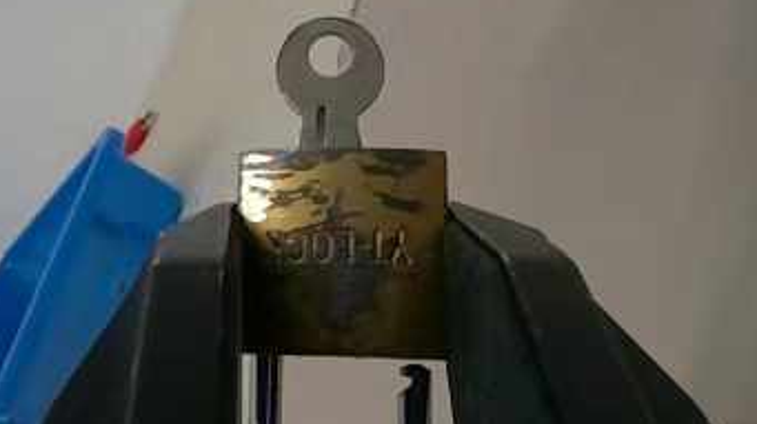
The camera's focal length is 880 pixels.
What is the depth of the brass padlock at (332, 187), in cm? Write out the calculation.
True size ~ 2.2 cm
Opposite edges: (241, 186), (445, 189)
Apparent size = sqrt((445 - 241)**2 + (189 - 186)**2) = 204 px
Depth = focal length * true size / apparent size = 880 * 2.2 / 204 = 9.5 cm
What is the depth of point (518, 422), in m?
0.070
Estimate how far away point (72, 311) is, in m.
0.458
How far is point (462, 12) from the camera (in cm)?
30.8
